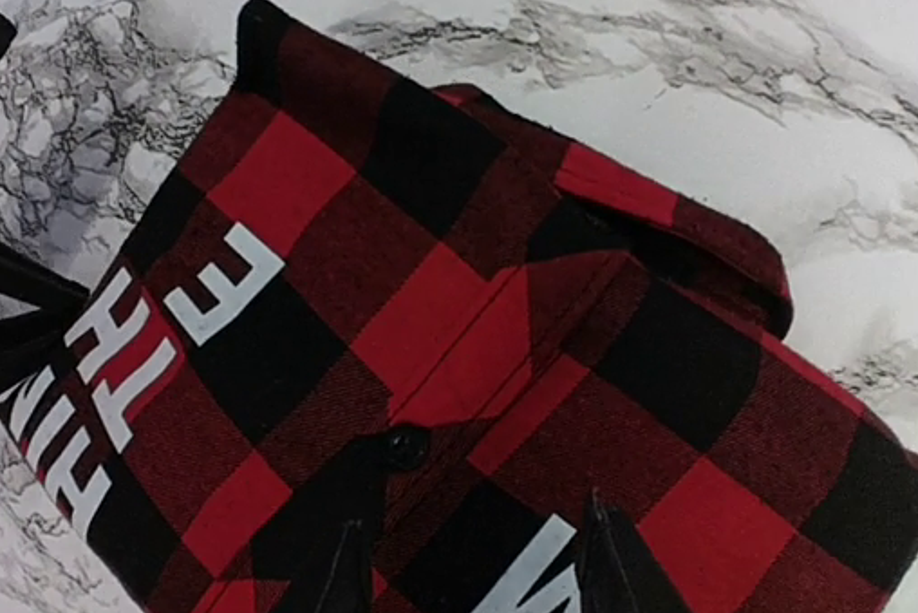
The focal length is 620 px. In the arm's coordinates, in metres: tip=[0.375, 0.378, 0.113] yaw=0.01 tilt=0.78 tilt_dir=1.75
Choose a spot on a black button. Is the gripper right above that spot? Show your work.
Black button: at (407, 442)
Going straight down, the gripper lands at: (494, 507)
Gap right in the image ≈ -0.022 m
Gap up in the image ≈ 0.017 m
Image right, in the arm's axes = (cos(yaw), sin(yaw)) = (cos(0.01), sin(0.01)) = (1.000, 0.010)
Image up, in the arm's axes = (-sin(yaw), cos(yaw)) = (-0.010, 1.000)
Move = gap right · image right + gap up · image up = -0.022 · (1.000, 0.010) + 0.017 · (-0.010, 1.000) = (-0.022, 0.017) m
Goal = tip + move = (0.375, 0.378) + (-0.022, 0.017) = (0.353, 0.395) m
Length of the move = √((-0.022)² + 0.017²) = 0.028 m
Lined up (within 0.02 m)? 0.028 ≥ 0.02, so no
